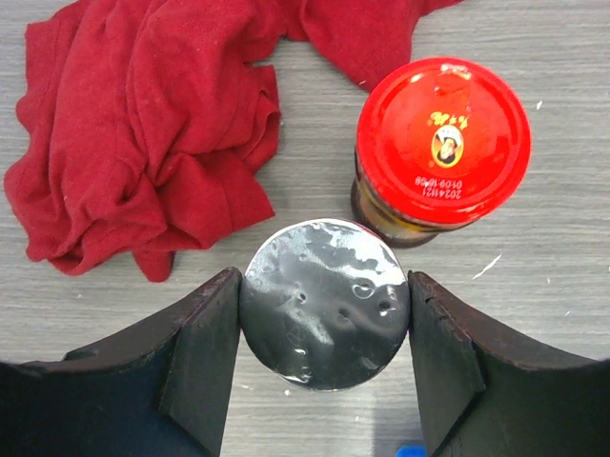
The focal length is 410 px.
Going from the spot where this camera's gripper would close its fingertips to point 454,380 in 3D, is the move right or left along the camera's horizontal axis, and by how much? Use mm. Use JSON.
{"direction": "right", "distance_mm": 27}

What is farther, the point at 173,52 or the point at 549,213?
the point at 549,213

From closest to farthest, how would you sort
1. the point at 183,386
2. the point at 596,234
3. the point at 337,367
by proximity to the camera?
1. the point at 183,386
2. the point at 337,367
3. the point at 596,234

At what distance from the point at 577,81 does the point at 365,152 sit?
0.230 meters

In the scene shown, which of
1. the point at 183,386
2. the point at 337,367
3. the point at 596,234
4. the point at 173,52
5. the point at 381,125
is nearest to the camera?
the point at 183,386

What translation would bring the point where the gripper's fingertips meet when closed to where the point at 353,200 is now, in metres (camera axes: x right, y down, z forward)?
(0.025, -0.037, 0.117)

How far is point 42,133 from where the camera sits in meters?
0.275

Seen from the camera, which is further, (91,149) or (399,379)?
(399,379)

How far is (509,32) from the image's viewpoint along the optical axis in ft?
0.959

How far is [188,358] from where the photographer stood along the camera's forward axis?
9.2 cm

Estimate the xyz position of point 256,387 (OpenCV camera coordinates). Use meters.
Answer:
(-0.032, 0.107, 0.277)

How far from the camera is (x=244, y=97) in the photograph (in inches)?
10.35

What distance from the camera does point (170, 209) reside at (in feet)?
0.835

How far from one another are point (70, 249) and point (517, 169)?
265mm

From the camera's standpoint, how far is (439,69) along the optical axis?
153 millimetres

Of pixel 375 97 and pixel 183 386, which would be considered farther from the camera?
pixel 375 97

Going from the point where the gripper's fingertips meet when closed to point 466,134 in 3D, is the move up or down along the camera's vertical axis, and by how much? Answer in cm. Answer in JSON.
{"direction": "up", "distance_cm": 5.4}

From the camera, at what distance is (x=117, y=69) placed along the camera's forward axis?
0.853 ft

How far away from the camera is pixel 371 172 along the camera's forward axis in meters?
0.153

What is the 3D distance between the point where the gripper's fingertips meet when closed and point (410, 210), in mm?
41

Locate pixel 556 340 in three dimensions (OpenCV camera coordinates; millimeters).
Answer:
(168, 75, 263)

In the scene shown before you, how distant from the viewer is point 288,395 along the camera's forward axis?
0.275 m

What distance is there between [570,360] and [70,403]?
0.075 m

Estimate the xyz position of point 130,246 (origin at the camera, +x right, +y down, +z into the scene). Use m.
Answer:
(-0.099, 0.010, 0.241)

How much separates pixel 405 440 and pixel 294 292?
0.193 m

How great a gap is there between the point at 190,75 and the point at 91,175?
8.0 centimetres

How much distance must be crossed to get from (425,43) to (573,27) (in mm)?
109
